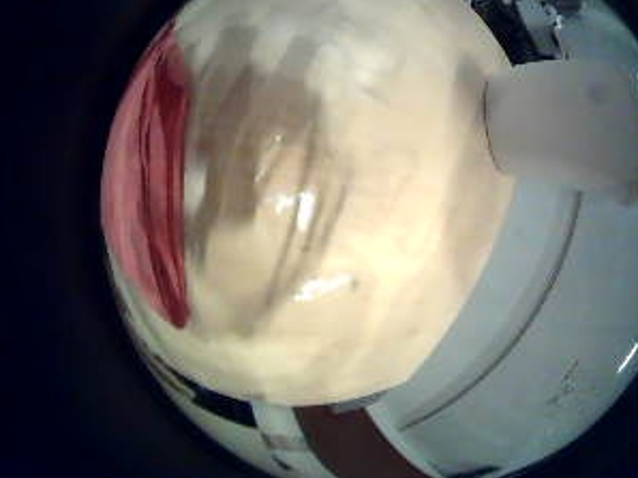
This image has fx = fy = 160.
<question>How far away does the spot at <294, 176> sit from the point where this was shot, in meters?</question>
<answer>0.100</answer>
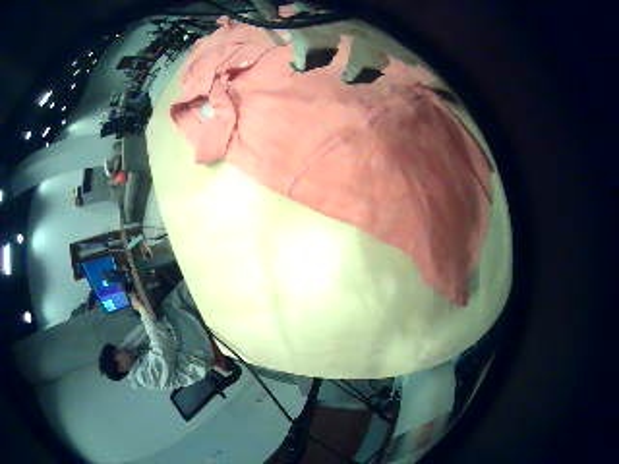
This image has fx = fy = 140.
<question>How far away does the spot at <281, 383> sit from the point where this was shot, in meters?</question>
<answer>1.280</answer>
